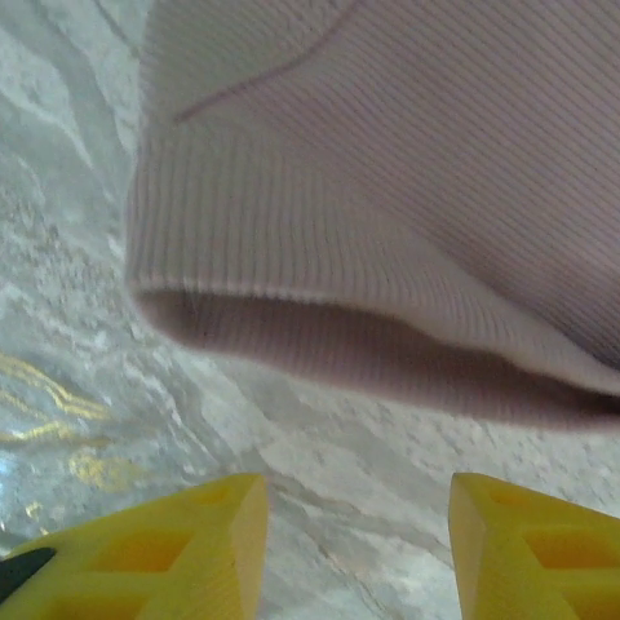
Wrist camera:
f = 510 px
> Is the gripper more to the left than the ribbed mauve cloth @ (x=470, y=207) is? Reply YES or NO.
YES
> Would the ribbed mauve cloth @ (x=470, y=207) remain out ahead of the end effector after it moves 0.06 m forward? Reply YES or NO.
NO
